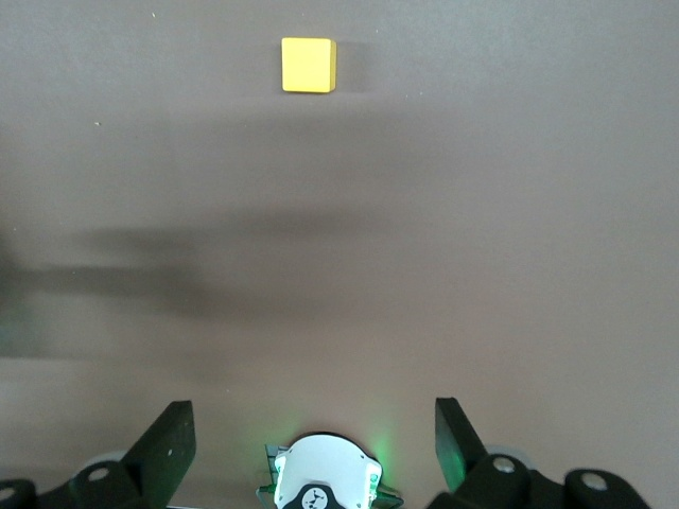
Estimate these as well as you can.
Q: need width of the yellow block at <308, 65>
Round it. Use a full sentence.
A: For the yellow block at <308, 65>, the width is 6cm.
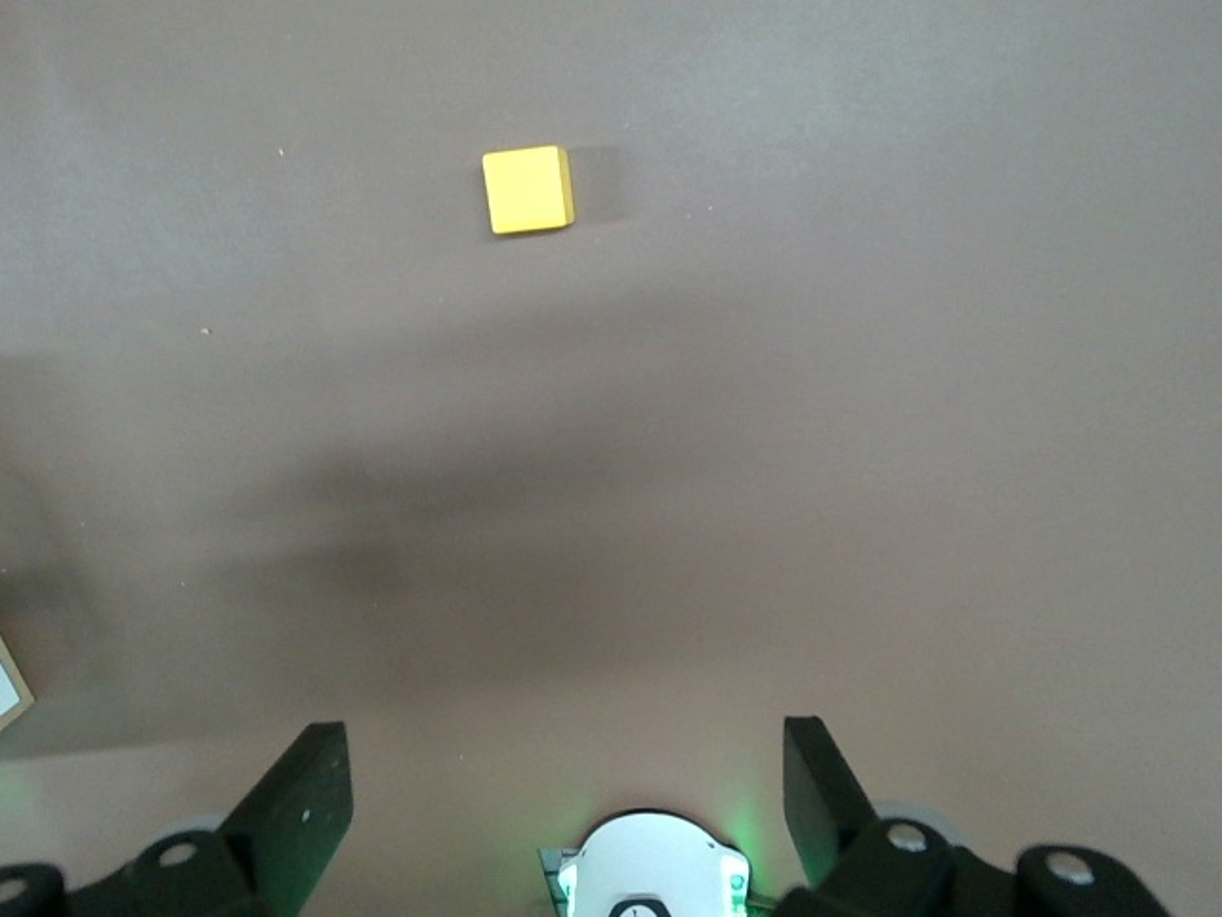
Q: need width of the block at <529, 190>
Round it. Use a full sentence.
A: For the block at <529, 190>, the width is 5cm.
